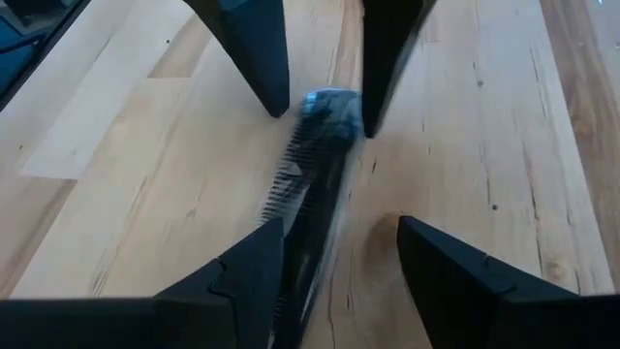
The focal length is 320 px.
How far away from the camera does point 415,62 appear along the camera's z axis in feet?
0.479

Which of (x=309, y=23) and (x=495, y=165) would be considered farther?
(x=309, y=23)

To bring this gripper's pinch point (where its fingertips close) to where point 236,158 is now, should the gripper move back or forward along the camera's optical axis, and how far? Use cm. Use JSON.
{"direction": "forward", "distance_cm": 3.0}

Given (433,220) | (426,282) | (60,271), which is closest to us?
(426,282)

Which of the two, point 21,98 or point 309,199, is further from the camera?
point 21,98

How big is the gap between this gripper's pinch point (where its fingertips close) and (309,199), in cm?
1.9

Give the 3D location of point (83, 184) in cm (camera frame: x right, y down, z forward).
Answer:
(-11.2, 0.5, 15.0)

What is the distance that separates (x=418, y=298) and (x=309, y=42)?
0.136 m

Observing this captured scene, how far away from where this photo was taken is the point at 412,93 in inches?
5.41

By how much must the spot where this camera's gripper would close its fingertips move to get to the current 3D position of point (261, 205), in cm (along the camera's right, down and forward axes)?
(-3.2, -0.7, 1.6)

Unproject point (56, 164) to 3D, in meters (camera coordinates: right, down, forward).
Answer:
(-0.134, -0.006, 0.160)

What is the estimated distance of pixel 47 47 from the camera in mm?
220

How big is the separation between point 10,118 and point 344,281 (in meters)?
0.223

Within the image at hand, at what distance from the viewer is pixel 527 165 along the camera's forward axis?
0.365 ft

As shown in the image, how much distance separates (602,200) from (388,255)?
0.071 m

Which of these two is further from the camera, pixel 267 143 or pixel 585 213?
pixel 267 143

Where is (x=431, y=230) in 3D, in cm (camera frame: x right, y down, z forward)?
(3.4, 1.6, 9.2)

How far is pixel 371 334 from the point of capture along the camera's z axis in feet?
0.312

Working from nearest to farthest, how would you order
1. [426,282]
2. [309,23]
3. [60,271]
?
[426,282] < [60,271] < [309,23]

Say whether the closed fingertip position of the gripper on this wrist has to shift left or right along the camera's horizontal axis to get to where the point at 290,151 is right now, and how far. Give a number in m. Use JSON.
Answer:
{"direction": "left", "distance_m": 0.021}

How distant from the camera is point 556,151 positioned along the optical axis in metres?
0.112

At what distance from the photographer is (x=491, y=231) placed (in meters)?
0.103

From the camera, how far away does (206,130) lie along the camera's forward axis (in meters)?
0.151

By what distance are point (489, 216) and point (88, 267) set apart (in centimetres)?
15.5

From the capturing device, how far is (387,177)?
12.0 cm

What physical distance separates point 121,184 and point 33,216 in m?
0.045

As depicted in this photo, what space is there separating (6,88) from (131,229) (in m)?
0.166
